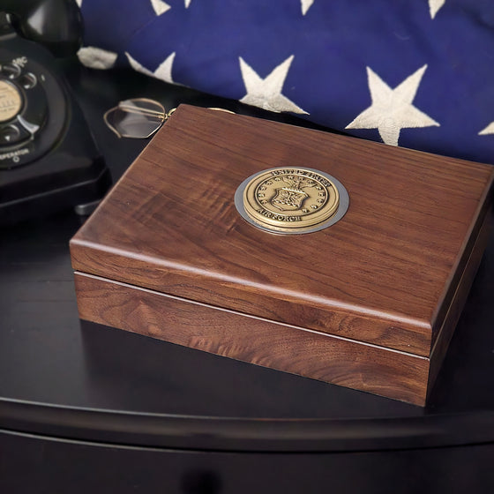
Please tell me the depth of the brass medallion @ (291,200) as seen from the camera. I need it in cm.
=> It's 80.8 centimeters away.
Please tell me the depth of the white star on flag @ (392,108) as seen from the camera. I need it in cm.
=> It's 94.7 centimeters away.
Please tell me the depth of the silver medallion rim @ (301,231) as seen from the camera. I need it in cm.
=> It's 78.7 centimeters away.
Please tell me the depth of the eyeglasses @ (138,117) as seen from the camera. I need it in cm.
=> It's 101.8 centimeters away.
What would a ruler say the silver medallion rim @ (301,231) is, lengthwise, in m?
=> That's around 0.075 meters.
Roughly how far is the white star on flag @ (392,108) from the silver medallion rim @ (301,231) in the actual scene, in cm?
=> My estimate is 20.3 centimeters.
